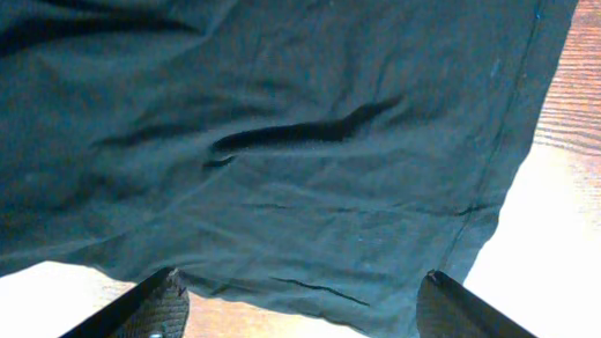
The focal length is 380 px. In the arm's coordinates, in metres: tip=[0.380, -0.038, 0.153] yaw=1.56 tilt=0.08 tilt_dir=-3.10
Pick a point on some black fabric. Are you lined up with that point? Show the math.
Black fabric: pixel (239, 112)
Where the gripper would land: (304, 121)
Gap right in the picture ≈ -0.042 m
Gap up in the picture ≈ 0.006 m
Picture right, in the arm's axes = (cos(yaw), sin(yaw)) = (cos(1.56), sin(1.56)) = (0.011, 1.000)
Picture up, in the arm's axes = (-sin(yaw), cos(yaw)) = (-1.000, 0.011)
Move = gap right · picture right + gap up · picture up = -0.042 · (0.011, 1.000) + 0.006 · (-1.000, 0.011) = (-0.006, -0.042) m
Target = tip + move = (0.380, -0.038) + (-0.006, -0.042) = (0.374, -0.080) m
Distance to move = √((-0.006)² + (-0.042)²) = 0.042 m
Lined up (within 0.02 m)? 0.042 ≥ 0.02, so no
